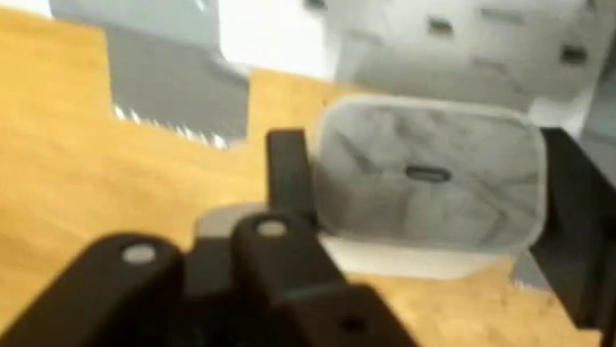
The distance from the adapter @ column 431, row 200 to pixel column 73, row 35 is 158 mm.
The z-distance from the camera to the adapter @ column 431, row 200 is 154 mm.
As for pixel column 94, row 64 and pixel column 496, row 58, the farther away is pixel column 94, row 64.
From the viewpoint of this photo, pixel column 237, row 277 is 118 mm away.
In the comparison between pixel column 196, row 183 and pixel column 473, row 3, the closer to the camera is pixel column 473, row 3.
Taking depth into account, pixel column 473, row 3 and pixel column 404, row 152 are 46 mm apart.
